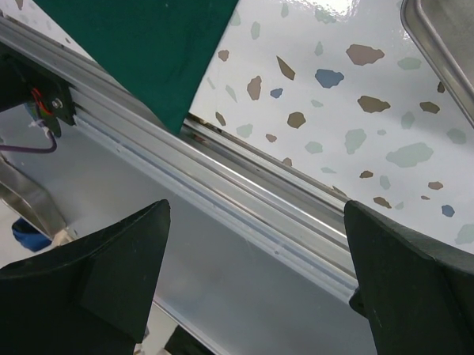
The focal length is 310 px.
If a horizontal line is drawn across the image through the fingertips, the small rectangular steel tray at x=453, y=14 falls above it.
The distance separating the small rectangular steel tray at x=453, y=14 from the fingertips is 0.130 m.
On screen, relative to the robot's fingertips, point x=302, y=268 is lower.
